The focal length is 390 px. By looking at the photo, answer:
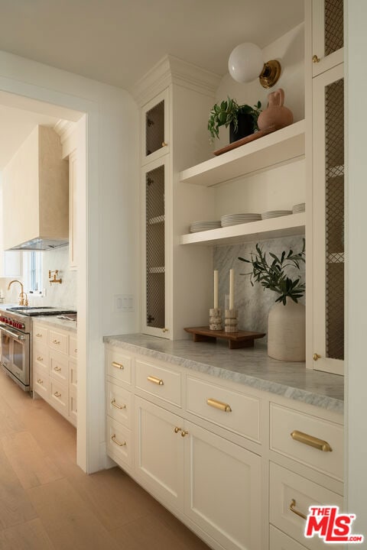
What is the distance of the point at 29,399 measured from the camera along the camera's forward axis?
4.04 m

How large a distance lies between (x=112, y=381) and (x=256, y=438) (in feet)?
4.12

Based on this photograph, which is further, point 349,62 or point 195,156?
point 195,156

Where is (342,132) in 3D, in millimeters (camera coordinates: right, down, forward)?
(620, -554, 1504)

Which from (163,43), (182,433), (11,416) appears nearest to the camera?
(182,433)

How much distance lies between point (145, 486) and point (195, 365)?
86 centimetres

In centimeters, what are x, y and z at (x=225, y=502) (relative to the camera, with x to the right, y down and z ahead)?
(17, 93, 158)

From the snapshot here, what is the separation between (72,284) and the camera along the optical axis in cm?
442

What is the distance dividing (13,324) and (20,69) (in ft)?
9.48

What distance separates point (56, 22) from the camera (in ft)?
6.52

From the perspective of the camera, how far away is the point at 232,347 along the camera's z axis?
2.06 metres

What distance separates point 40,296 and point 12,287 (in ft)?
5.28

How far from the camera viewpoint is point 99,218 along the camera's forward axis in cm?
254

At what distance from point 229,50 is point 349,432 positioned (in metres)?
2.14

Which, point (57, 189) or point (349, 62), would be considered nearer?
point (349, 62)

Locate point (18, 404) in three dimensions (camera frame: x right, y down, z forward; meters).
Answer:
(-1.64, 1.29, 3.85)

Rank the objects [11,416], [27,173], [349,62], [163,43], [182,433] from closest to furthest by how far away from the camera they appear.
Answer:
[349,62]
[182,433]
[163,43]
[11,416]
[27,173]

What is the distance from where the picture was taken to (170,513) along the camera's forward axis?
2.04 meters

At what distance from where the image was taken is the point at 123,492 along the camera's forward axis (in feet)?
7.38

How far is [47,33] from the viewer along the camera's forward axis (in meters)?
2.07

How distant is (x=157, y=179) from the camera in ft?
8.50

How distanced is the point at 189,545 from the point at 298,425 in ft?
3.24

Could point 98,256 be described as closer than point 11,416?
Yes
